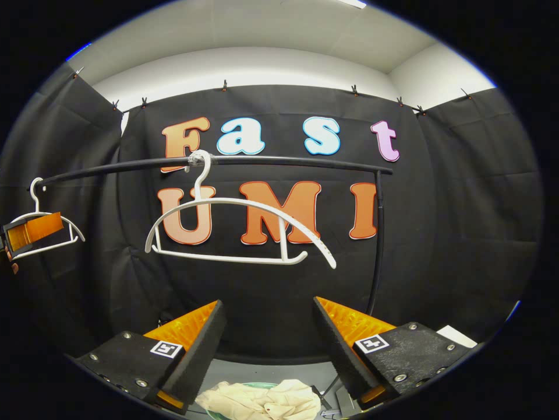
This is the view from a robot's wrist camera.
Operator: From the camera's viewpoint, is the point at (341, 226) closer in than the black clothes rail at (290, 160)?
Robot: no
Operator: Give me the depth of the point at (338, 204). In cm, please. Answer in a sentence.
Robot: From the lens, the point at (338, 204) is about 89.3 centimeters away.
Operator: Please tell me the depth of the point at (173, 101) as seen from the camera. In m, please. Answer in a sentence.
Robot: The range from the camera to the point at (173, 101) is 0.876 meters.
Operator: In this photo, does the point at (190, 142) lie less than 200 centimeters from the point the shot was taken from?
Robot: yes
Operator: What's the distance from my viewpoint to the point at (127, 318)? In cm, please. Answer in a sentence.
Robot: Measured from the camera, the point at (127, 318) is 59.1 centimeters away.
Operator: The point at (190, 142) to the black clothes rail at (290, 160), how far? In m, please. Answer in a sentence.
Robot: Measured in 3D, the distance from the point at (190, 142) to the black clothes rail at (290, 160) is 0.779 meters.
